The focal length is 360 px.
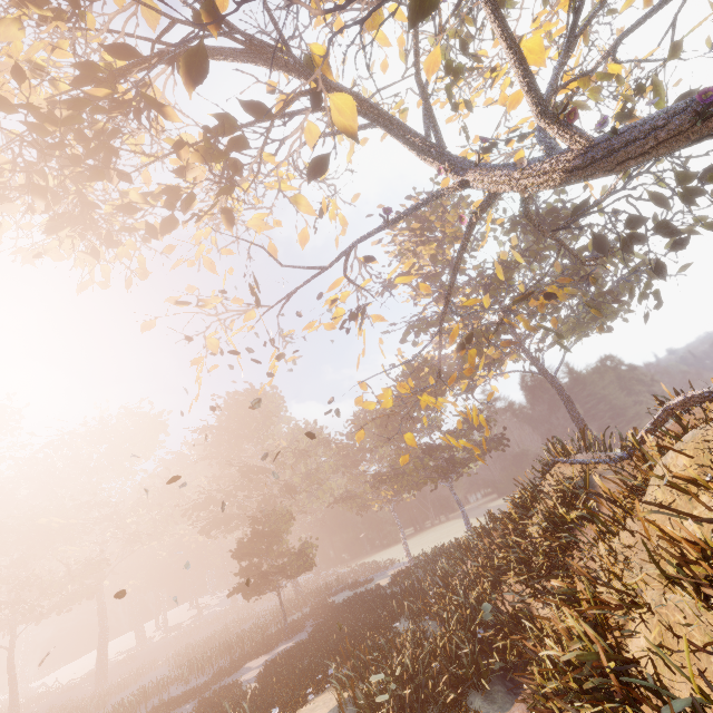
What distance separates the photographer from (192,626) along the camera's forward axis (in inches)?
2301

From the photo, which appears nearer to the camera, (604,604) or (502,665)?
(604,604)

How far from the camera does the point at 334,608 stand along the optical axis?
2783 centimetres

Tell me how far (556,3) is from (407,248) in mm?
25215

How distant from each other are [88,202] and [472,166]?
1381 centimetres

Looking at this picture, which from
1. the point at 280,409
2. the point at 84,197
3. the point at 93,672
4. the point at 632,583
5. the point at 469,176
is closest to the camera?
the point at 632,583

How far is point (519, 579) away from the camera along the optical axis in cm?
1198

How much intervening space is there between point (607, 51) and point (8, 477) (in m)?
70.2

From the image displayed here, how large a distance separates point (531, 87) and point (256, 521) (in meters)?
32.8

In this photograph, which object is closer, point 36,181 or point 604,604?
point 604,604

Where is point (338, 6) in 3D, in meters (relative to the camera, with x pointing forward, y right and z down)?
(7.32, -0.38, -7.19)

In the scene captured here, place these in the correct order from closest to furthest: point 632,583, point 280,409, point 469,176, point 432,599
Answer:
point 632,583
point 469,176
point 432,599
point 280,409

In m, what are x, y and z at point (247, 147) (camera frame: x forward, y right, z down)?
(12.19, -3.71, -7.14)

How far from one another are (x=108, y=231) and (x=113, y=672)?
67.7 metres

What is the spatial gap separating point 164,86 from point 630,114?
1804 centimetres

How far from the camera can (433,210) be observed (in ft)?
116

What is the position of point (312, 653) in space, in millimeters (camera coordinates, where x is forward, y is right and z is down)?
(18703, -2309, 15576)

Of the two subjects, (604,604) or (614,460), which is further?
(614,460)

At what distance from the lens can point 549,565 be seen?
11344 mm

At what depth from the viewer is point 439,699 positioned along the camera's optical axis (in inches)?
417

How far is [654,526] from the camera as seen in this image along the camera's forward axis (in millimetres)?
6746

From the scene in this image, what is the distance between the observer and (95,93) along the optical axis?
383 inches

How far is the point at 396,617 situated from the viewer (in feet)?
60.4
